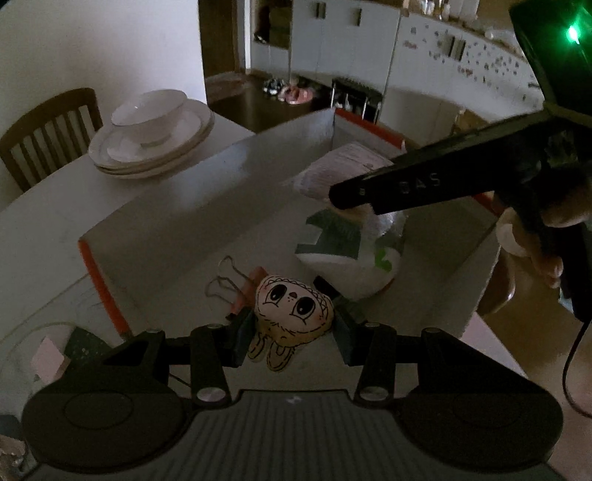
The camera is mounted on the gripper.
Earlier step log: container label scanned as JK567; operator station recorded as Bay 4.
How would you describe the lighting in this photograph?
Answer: The lighting is rather dim, leaving much of the scene in shadow.
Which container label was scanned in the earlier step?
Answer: The container label scanned in the earlier step was JK567.
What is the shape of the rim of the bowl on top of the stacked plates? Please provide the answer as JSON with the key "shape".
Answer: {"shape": "round"}
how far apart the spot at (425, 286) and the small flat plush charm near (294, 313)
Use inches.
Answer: 8.0 inches
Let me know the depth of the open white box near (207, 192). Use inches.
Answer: 9.2 inches
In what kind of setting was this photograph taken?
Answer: A domestic interior with a table
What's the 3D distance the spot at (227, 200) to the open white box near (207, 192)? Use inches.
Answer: 1.1 inches
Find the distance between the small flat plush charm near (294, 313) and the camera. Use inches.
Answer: 5.0 inches
